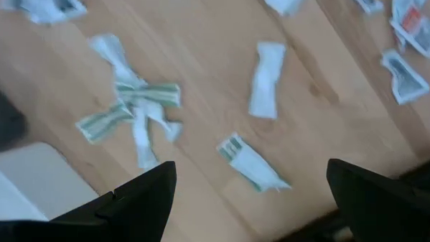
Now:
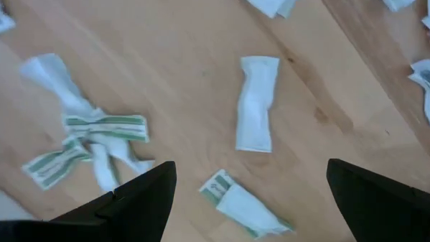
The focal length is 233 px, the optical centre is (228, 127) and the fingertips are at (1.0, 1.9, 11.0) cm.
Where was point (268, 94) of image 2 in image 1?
[275, 72]
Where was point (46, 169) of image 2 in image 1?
[93, 128]
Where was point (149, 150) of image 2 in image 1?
[179, 114]
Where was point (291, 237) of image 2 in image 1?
[288, 192]
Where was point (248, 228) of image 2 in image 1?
[254, 183]
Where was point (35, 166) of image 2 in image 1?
[85, 124]
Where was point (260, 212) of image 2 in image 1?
[264, 169]
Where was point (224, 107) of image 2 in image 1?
[241, 80]
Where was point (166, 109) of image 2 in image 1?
[195, 81]
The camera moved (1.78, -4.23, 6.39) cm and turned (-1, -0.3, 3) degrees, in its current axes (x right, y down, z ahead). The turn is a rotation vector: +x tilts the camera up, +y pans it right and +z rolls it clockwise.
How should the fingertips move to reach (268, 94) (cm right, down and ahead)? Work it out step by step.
In image 1: (275, 72)
Lens distortion: small
Corrected for the turn = (275, 72) rotated by (1, 0.3, -3) degrees = (273, 65)
Disparity in y = 65 - 94 = -29 px
Pixels from centre = 65 - 127 = -62 px
Depth = (focal length · move down - pixels from centre · move ahead) / disparity = (233 · (-4.23) - (-62) · 6.39) / (-29) = (-985.59 - (-396.18)) / (-29) = -589.41 / (-29) = 20.3 cm
Right of the camera = (x - centre x) · depth / focal length = (268 - 228) · 20.3 / 233 = 3.5 cm
Down from the camera = (y - centre y) · depth / focal length = (94 - 127) · 20.3 / 233 = -2.9 cm
From the fingertips = (right, down, depth) - fingertips = (3.5, -2.9, 20.3) - (1.0, 1.9, 11.0) = (2.5, -4.8, 9.3) cm
Between the fingers? no
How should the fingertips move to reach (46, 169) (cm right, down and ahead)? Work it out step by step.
In image 1: (93, 128)
Lens distortion: small
Corrected for the turn = (93, 128) rotated by (1, 0.3, -3) degrees = (95, 131)
Disparity in x = 95 - 46 = 49 px
Pixels from centre = 95 - 228 = -133 px
Depth = (focal length · move right - pixels from centre · move ahead) / disparity = (233 · 1.78 - (-133) · 6.39) / 49 = (414.74 - (-849.87)) / 49 = 1264.61 / 49 = 25.8 cm
Right of the camera ≈ -20.5 cm
Down from the camera ≈ 4.8 cm
From the fingertips = (right, down, depth) - fingertips = (-20.5, 4.8, 25.8) - (1.0, 1.9, 11.0) = (-21.5, 2.9, 14.8) cm
Between the fingers? no
